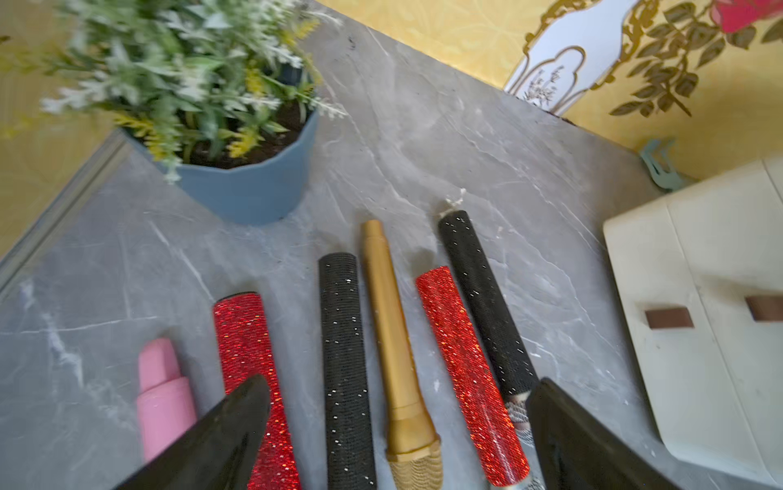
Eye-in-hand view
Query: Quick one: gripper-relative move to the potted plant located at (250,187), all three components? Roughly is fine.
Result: 4 inches left, then 1 inch up, then 5 inches forward.
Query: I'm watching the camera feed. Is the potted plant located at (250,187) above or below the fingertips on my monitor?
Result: The potted plant located at (250,187) appears above the fingertips in the image.
